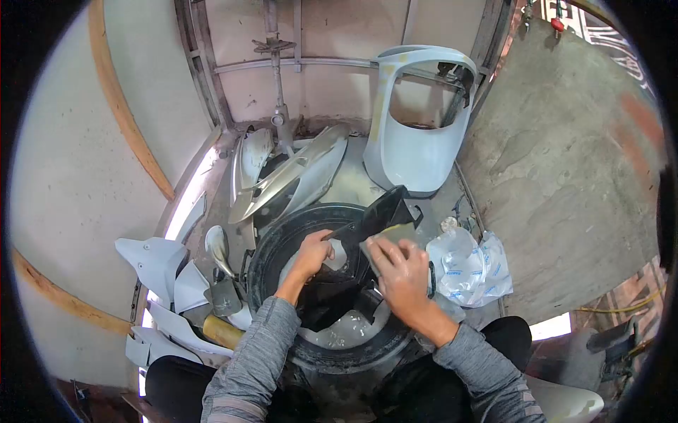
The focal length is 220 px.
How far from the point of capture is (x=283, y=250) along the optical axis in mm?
621

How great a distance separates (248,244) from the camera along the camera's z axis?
27.79 inches

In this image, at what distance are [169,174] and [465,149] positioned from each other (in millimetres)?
1550

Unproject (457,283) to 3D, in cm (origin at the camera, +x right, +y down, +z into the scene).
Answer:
(34.5, 19.7, 56.9)

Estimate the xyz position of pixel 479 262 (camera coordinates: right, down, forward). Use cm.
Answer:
(39.1, 12.8, 52.8)

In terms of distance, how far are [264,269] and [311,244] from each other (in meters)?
0.229

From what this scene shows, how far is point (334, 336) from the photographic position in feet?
1.803

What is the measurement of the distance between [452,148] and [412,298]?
28.34 inches

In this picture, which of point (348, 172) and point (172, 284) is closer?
point (172, 284)

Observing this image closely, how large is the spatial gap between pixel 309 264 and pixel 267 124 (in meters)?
1.063

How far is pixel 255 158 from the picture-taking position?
0.783m

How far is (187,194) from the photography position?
92.4 cm

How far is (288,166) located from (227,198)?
1.286ft

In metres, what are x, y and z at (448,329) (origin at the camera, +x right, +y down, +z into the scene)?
(0.170, 0.179, 0.289)

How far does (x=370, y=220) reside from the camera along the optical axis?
419 millimetres

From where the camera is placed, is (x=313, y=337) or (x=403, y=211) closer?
(x=403, y=211)

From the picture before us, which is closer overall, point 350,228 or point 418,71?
point 350,228

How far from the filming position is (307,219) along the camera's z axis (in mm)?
650

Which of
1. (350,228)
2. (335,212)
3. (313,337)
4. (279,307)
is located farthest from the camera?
(335,212)

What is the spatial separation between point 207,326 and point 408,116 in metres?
1.399

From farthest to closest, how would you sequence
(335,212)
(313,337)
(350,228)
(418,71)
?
(418,71)
(335,212)
(313,337)
(350,228)

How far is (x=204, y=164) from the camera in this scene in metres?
1.048

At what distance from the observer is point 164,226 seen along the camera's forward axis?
2.251ft
